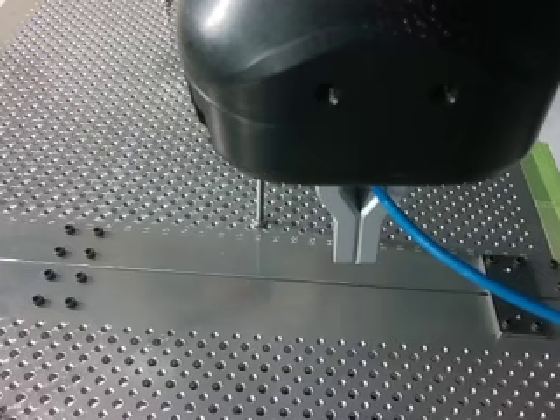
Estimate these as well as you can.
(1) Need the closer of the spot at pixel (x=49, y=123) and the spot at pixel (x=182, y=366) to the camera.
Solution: The spot at pixel (x=182, y=366) is the nearer one.
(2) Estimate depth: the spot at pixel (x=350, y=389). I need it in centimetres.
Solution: Looks like 46.8 cm.
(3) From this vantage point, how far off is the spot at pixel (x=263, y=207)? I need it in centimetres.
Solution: About 58.5 cm from the camera.
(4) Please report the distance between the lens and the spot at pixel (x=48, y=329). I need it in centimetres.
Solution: About 50.0 cm.
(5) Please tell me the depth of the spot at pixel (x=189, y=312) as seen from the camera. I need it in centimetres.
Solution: Approximately 51.8 cm.
